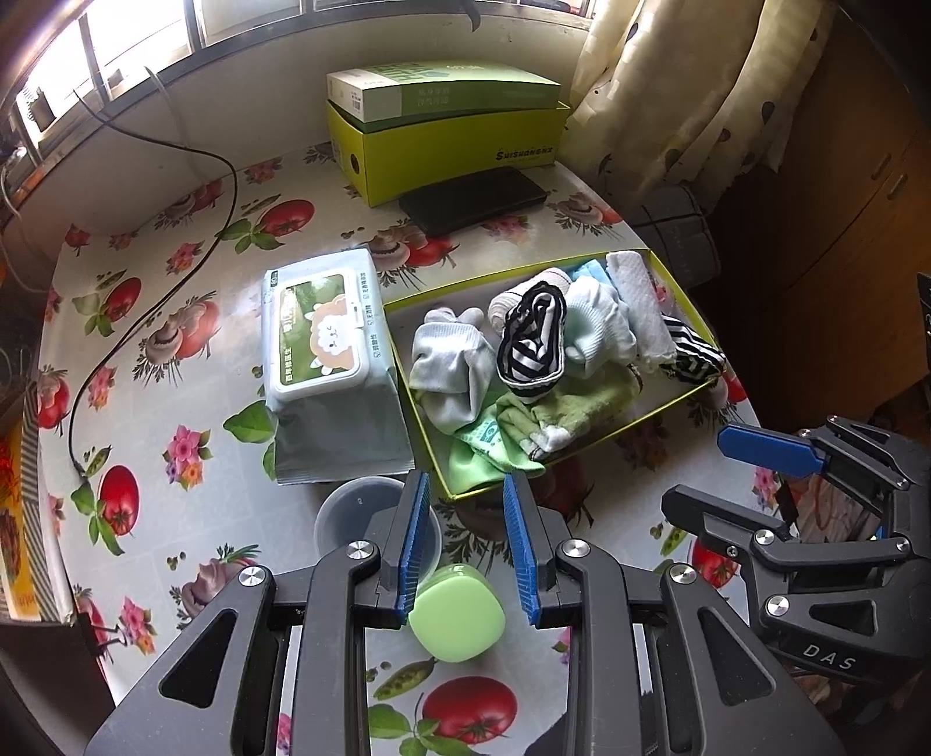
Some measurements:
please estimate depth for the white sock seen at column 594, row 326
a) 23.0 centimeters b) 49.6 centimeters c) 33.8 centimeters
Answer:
a
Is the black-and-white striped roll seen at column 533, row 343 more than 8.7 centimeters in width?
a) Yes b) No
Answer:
b
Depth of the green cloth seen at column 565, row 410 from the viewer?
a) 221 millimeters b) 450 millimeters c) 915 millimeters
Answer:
a
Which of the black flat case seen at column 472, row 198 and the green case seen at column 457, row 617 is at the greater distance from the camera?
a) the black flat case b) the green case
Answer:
a
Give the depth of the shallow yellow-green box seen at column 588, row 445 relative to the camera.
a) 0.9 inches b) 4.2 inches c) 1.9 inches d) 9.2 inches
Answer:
d
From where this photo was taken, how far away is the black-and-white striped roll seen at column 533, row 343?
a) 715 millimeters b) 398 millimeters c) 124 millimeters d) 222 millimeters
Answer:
d
